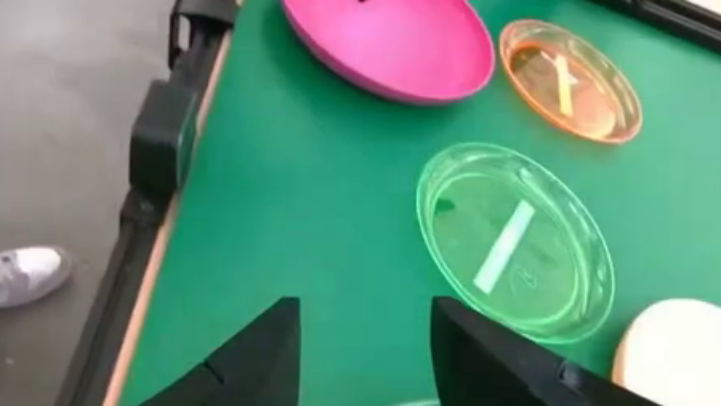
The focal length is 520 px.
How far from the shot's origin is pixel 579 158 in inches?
18.23

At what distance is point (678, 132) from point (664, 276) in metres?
0.20

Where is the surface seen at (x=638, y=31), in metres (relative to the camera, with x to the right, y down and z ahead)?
(0.325, -0.201, 0.651)

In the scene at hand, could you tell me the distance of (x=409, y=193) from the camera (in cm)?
36.2

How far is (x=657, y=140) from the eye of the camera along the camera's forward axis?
0.53 m

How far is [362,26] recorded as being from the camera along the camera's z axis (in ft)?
1.45

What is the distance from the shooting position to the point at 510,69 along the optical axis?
49.2 cm

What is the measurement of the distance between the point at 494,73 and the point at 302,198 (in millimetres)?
251

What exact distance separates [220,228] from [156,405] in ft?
0.77

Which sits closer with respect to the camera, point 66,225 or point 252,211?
point 252,211

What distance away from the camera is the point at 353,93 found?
398 millimetres

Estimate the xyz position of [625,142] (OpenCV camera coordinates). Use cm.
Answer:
(24.3, -5.6, 50.6)

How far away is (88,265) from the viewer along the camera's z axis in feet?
3.56

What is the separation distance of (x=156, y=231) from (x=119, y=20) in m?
1.51

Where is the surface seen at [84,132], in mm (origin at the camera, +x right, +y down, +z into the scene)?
(-702, -180, 1268)

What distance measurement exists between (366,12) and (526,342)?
41.6cm

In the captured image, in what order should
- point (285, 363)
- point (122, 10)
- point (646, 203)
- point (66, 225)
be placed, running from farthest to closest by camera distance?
1. point (122, 10)
2. point (66, 225)
3. point (646, 203)
4. point (285, 363)

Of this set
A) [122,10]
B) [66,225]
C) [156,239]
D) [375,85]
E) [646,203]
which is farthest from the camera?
[122,10]

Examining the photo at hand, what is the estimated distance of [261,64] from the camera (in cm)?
37.6

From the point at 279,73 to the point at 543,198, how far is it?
0.726 feet

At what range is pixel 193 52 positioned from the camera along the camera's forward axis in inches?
14.34

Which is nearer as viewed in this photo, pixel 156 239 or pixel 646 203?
pixel 156 239

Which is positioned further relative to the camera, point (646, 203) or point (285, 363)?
point (646, 203)
